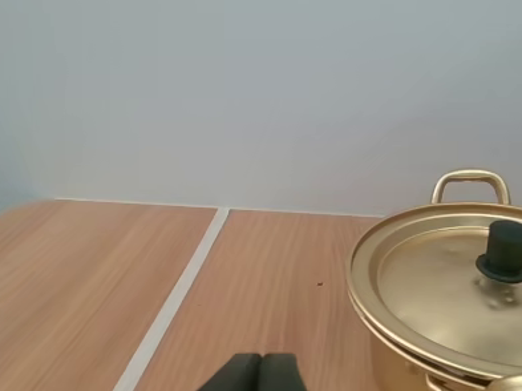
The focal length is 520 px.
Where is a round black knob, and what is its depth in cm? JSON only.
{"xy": [512, 240], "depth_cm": 26.0}
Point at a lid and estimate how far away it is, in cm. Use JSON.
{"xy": [488, 299], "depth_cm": 25.7}
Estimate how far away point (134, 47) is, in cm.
43.9
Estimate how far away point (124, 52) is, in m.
0.442
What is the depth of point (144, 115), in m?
0.471
